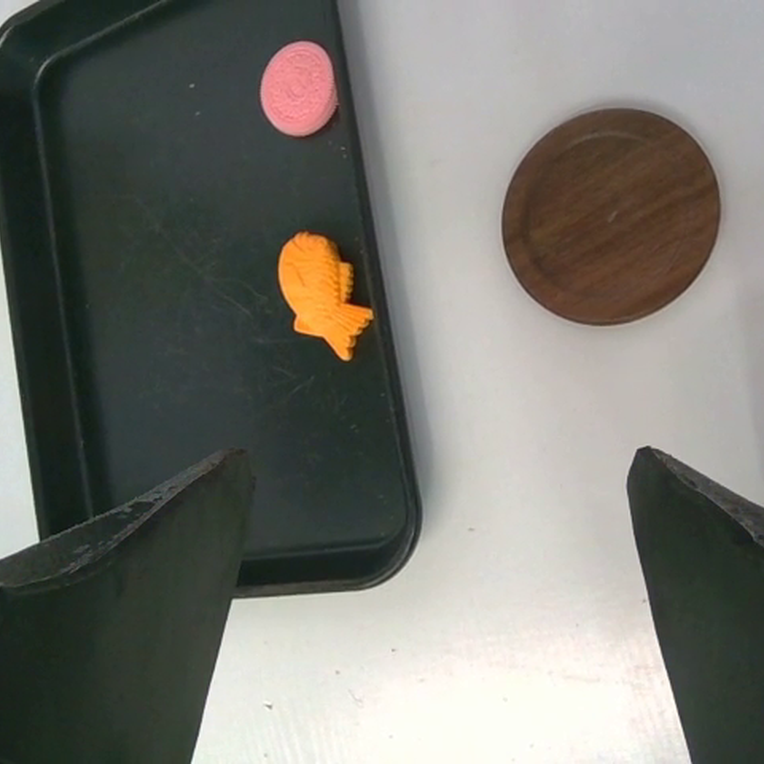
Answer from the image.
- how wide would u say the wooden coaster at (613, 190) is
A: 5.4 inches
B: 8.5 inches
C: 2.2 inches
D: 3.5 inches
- D: 3.5 inches
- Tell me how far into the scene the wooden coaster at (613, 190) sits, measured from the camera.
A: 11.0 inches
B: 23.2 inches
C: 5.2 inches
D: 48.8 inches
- A: 11.0 inches
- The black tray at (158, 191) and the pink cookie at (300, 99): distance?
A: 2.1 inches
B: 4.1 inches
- B: 4.1 inches
